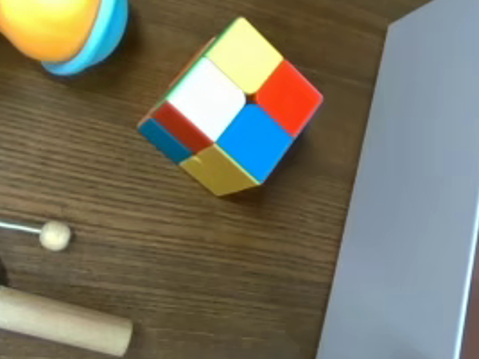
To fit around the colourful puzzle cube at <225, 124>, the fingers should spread 2 inches.
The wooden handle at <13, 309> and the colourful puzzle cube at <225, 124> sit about 4 inches from each other.
